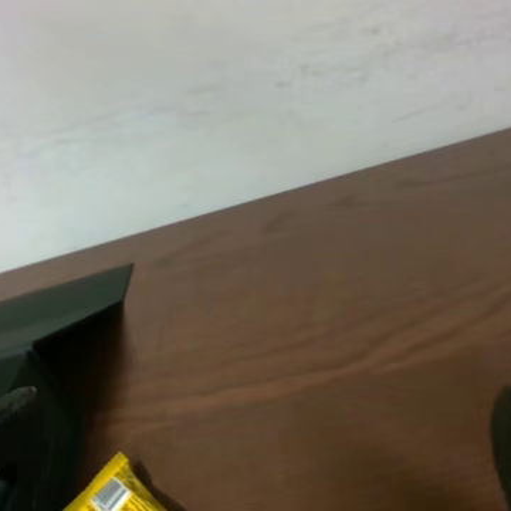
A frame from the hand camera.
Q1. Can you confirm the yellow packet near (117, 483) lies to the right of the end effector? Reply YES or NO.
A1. NO

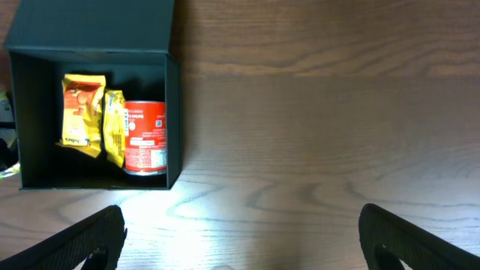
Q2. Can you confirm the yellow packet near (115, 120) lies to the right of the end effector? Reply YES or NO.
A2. NO

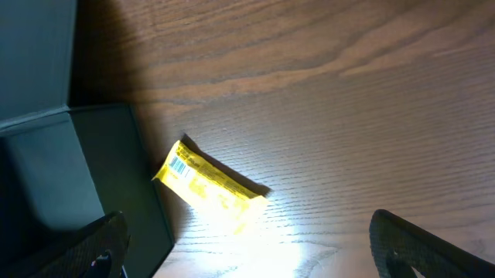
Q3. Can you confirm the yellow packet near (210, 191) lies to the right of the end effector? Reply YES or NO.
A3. NO

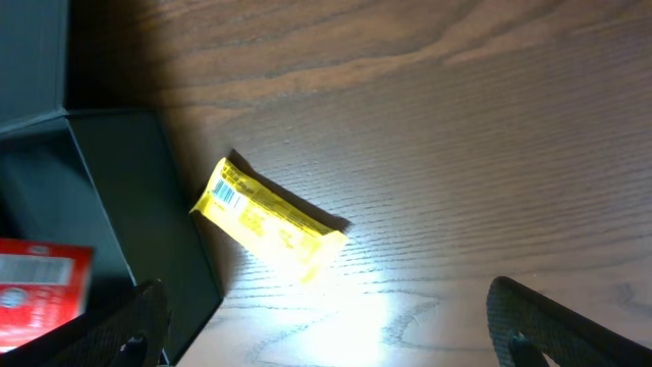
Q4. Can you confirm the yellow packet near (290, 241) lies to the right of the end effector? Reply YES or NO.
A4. NO

